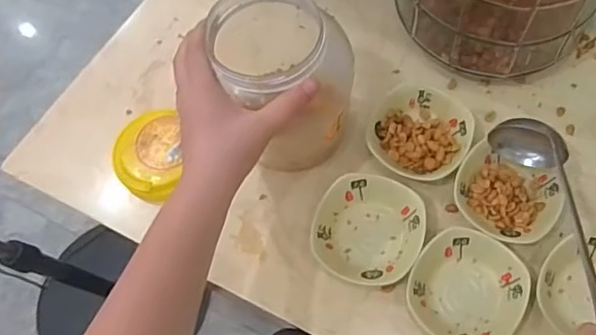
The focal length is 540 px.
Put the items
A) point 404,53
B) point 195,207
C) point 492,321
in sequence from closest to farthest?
point 195,207
point 492,321
point 404,53

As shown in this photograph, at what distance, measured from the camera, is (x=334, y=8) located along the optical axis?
63.6 centimetres

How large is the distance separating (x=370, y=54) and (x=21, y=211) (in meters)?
1.134

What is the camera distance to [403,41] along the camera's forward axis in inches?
23.54

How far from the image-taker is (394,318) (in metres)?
0.493

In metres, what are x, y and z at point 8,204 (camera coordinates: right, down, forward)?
(-0.667, 0.083, 1.440)

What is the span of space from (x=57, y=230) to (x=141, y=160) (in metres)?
0.997

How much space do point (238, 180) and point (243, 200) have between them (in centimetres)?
14.8

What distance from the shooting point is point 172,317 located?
0.372 metres

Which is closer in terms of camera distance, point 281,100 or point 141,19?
point 281,100

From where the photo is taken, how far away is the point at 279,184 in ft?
1.819

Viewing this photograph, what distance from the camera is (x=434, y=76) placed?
1.889 ft

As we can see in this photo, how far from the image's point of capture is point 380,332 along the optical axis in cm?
49.2

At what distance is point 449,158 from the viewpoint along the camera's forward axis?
20.45 inches

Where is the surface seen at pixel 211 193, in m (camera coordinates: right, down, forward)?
(-0.057, 0.018, 0.400)

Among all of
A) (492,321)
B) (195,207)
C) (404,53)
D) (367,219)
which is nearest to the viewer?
(195,207)

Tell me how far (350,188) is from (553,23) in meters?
0.271

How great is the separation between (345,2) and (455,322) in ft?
1.251

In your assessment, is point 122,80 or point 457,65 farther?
point 122,80

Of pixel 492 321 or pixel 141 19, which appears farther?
pixel 141 19

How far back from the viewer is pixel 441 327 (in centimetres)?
46.8

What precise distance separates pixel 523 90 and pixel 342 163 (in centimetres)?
21.6

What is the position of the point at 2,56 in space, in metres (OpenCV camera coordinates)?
(-0.778, -0.305, 1.624)
